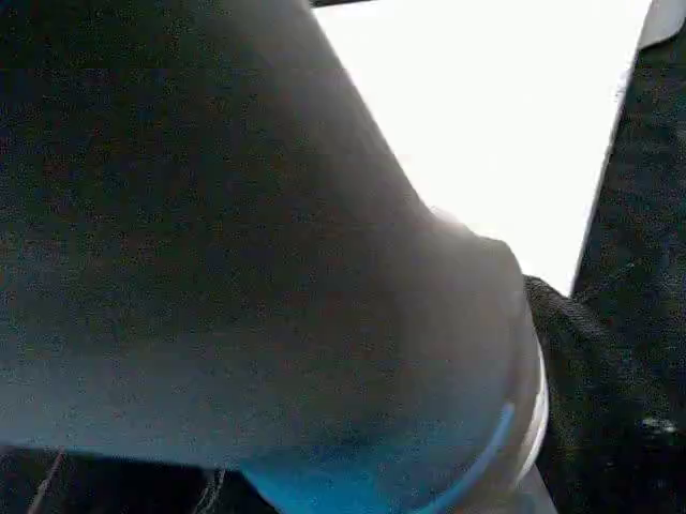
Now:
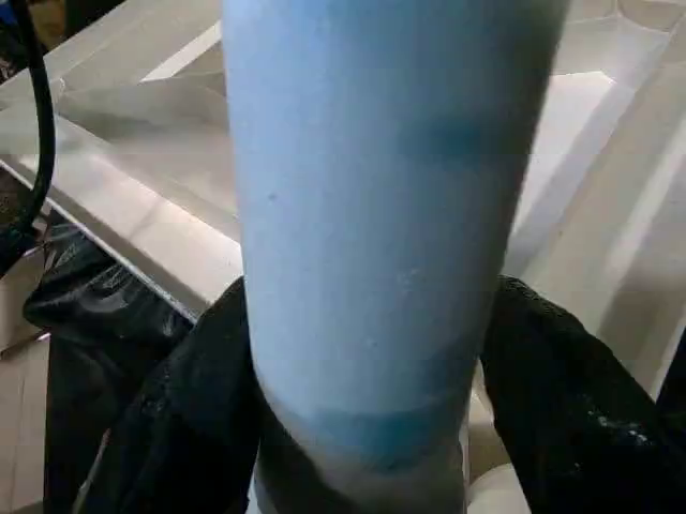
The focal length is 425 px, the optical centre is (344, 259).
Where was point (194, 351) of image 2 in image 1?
on the gripper
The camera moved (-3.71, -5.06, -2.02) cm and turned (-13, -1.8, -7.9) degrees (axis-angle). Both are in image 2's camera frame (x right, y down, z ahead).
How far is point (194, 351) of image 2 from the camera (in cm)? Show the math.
In image 1: it moves with the camera, so can't triangulate
Depth: about 7.2 cm
